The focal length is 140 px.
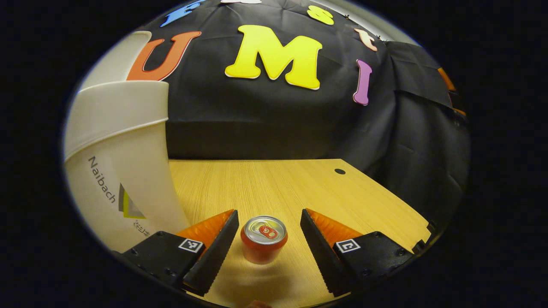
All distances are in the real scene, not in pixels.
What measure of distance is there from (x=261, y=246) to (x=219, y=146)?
422 millimetres

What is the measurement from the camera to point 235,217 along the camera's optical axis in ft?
0.433

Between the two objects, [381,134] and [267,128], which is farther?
[381,134]

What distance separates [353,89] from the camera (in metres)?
0.499

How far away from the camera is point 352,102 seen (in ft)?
1.739

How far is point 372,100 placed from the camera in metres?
0.546

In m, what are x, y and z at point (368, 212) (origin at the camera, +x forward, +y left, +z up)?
(0.305, -0.285, -0.187)

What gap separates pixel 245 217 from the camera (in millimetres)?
274

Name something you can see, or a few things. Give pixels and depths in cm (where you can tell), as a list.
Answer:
- red can [263,239]
- bin [120,171]
- pale yellow wood-grain table [278,184]: 41.6 cm

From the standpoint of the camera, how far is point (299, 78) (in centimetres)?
42.3

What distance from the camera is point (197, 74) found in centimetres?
31.2

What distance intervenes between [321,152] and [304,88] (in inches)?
13.20

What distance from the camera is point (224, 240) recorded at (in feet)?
0.302

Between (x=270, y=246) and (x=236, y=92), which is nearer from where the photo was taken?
(x=270, y=246)

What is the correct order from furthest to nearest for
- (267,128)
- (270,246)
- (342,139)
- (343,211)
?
1. (342,139)
2. (267,128)
3. (343,211)
4. (270,246)

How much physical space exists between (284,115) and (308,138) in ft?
0.526

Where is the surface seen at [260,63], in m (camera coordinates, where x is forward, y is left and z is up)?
(0.364, 0.043, 0.364)
